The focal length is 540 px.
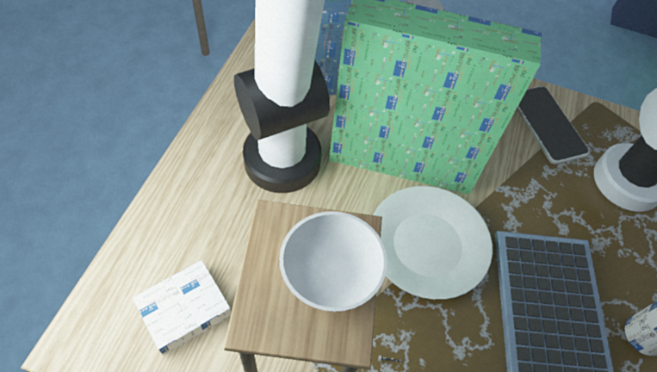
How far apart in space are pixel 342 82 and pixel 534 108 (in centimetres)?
39.0

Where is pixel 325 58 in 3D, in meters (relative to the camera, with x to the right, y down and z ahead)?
(-0.004, -0.191, 0.815)

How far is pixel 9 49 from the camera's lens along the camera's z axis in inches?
72.32

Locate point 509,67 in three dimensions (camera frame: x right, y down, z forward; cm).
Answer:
(19.7, -12.9, 58.6)

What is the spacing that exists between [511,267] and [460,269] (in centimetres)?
6.8

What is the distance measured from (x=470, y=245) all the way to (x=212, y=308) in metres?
0.353

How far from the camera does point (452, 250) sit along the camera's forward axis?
2.449 ft

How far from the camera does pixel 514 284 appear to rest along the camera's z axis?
711 mm

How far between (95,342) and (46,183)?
1077 mm

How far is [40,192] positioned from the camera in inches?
61.46

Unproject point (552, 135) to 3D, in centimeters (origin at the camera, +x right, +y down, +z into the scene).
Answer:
(35.8, -8.1, 86.0)

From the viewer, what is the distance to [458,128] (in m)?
0.688

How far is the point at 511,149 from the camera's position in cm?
85.2

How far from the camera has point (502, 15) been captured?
6.872 ft

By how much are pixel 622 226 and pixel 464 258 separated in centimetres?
25.5

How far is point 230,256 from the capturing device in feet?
2.387

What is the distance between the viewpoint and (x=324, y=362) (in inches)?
18.15

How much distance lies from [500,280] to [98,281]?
0.523m
